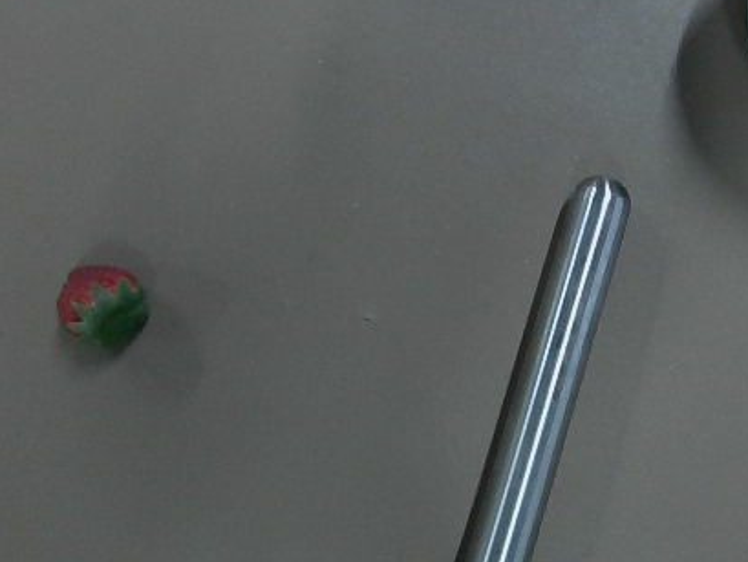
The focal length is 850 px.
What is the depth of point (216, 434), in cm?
34.5
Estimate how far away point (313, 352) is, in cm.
34.9
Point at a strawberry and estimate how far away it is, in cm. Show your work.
Position in the image: (101, 304)
Edges: (90, 342), (117, 268)
Apparent size = sqrt((117 - 90)^2 + (342 - 268)^2) = 79 px
True size ≈ 2.9 cm
Depth = focal length * true size / apparent size = 850 * 2.9 / 79 = 31.2 cm
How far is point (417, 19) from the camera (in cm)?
36.1
